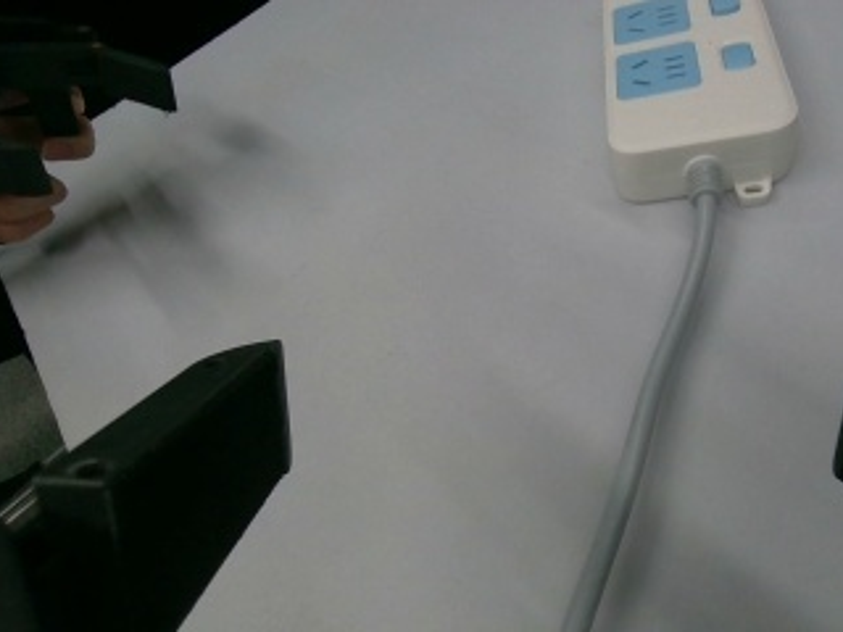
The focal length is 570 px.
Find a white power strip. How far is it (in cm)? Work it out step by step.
Pixel: (699, 93)
Edges: (607, 102), (794, 102)
Apparent size = 794 - 607 = 187 px
Physical size ≈ 7.1 cm
Depth = focal length * physical size / apparent size = 570 * 7.1 / 187 = 21.6 cm
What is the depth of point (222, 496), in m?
0.07
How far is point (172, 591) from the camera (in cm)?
6.6
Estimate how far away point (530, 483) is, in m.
0.19
